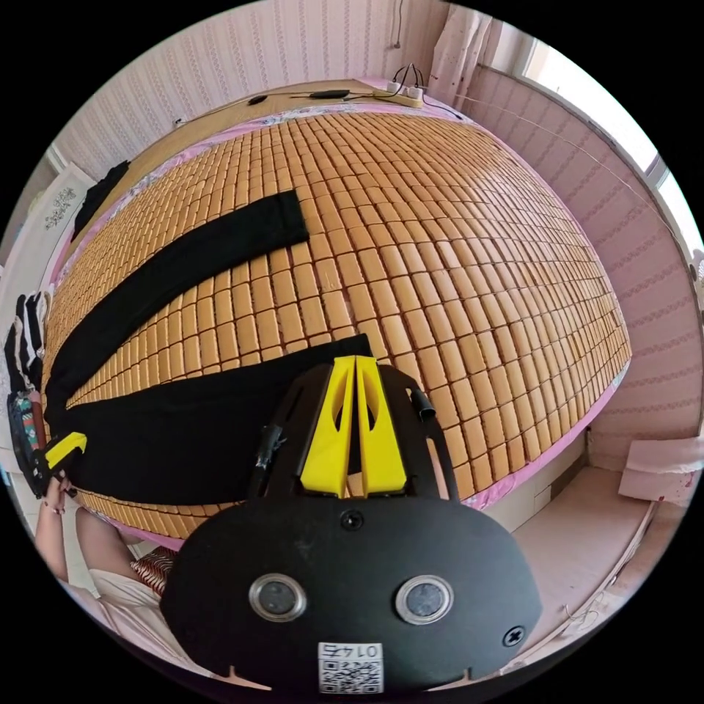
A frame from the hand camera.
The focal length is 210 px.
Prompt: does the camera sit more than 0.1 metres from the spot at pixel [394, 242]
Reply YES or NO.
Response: YES

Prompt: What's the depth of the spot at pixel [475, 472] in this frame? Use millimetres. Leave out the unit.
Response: 181

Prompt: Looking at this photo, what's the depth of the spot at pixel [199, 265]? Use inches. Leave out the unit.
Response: 8.4

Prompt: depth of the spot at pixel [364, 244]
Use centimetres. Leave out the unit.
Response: 22.4

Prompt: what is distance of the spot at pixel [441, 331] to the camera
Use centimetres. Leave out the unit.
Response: 20.8

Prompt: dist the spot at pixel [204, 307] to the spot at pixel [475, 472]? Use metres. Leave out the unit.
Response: 0.363

